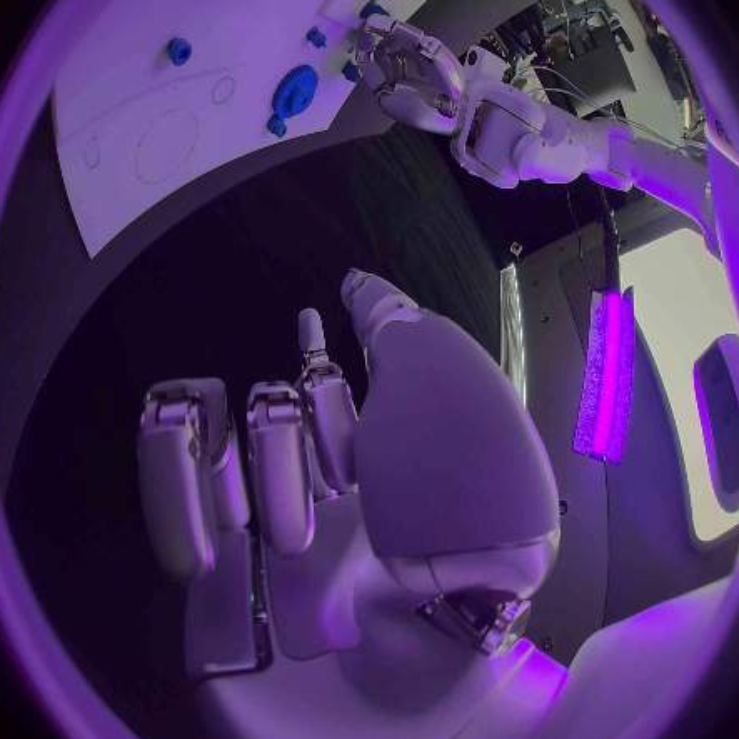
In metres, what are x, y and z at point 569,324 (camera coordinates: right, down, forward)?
(1.660, -0.284, 1.420)

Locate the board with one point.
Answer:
[132, 60]

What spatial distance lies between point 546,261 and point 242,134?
9.508ft

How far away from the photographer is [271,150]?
0.281 metres

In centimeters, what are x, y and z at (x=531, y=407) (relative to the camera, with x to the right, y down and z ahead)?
(118.9, 23.6, 140.7)

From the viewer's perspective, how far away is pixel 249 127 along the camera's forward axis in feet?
0.593

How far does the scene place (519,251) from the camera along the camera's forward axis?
7.761ft

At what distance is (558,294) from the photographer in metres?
1.655

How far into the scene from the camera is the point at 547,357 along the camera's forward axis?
58.44 inches

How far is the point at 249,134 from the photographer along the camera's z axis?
19.0cm

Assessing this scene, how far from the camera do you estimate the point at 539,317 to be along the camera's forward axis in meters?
1.739

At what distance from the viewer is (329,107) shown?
0.874 feet

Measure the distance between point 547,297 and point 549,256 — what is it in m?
0.619
